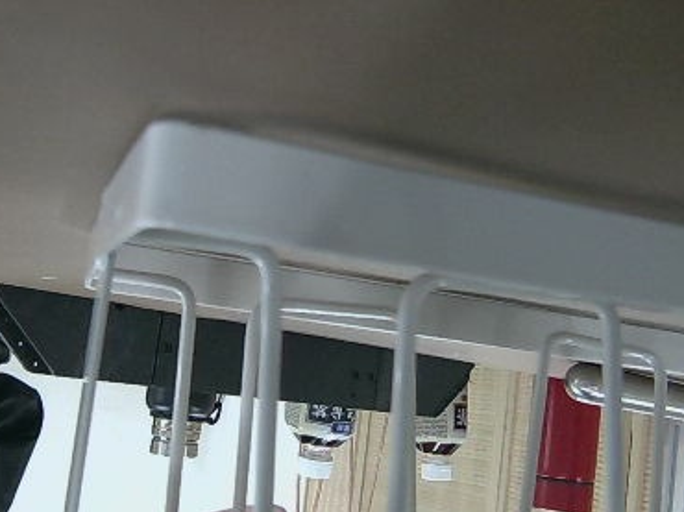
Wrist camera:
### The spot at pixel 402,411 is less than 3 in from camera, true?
no

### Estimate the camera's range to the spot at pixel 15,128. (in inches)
5.2

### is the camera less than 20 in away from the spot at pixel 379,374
no

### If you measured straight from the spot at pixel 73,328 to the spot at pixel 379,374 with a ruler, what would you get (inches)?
9.6

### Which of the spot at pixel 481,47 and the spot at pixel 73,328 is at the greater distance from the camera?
spot at pixel 73,328

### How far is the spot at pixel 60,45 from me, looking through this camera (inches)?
3.7

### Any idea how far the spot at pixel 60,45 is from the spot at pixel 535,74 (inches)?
2.0

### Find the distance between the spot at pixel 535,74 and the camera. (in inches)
3.5

